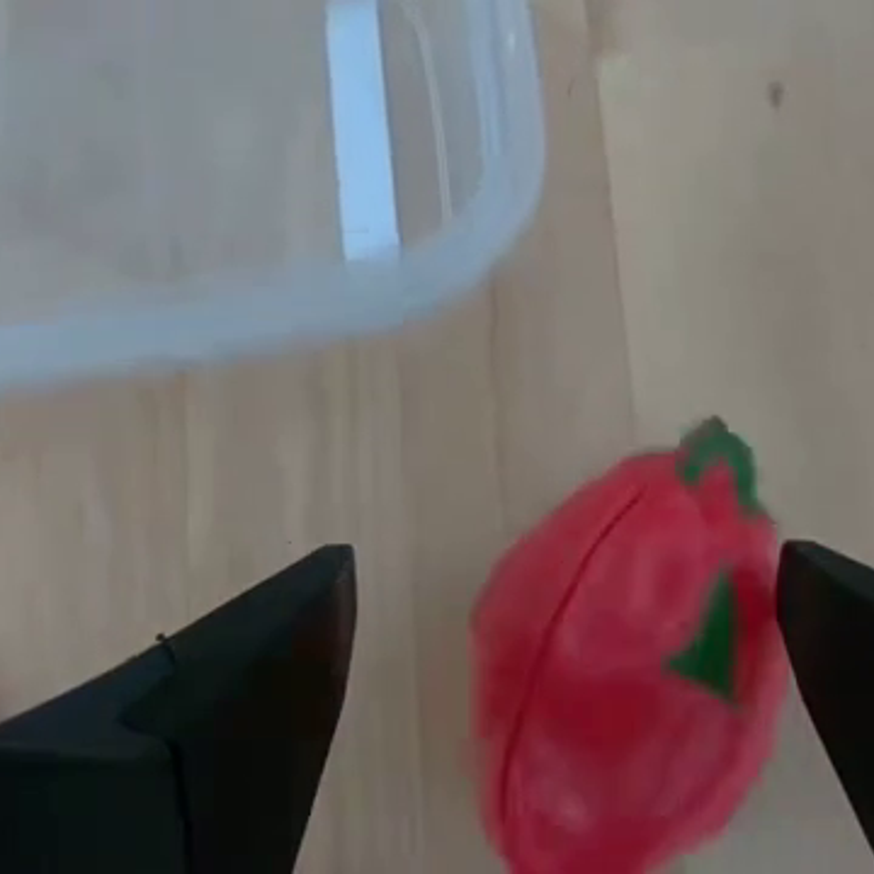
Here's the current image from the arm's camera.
the red toy fruit near (627, 654) vertical alignment error from the tool axis, hand camera: Down 1.5 cm
the red toy fruit near (627, 654) distance from lens: 11.7 cm
hand lateral shift for the red toy fruit near (627, 654): Right 1.0 cm
